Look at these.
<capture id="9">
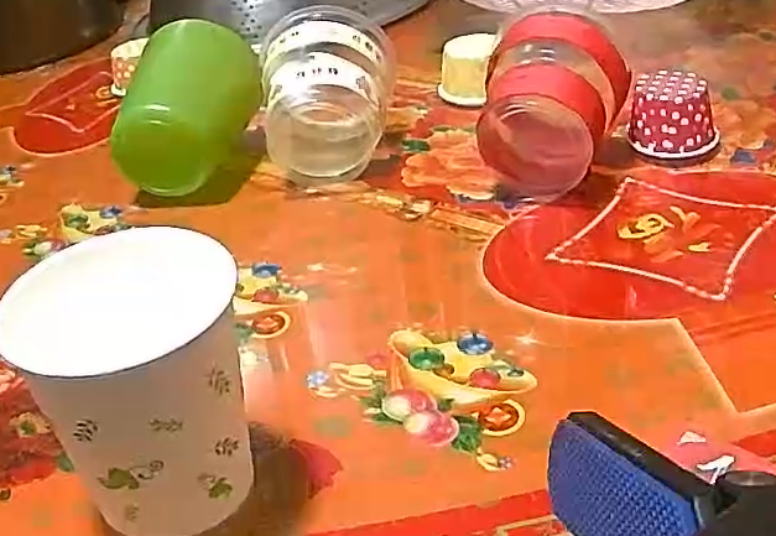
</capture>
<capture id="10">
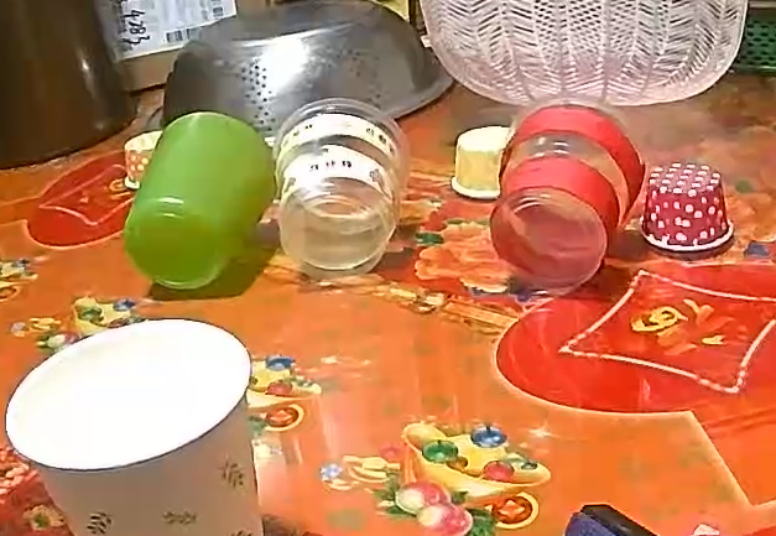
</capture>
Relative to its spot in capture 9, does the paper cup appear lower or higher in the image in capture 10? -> Lower.
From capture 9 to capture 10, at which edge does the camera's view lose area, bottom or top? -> Bottom.
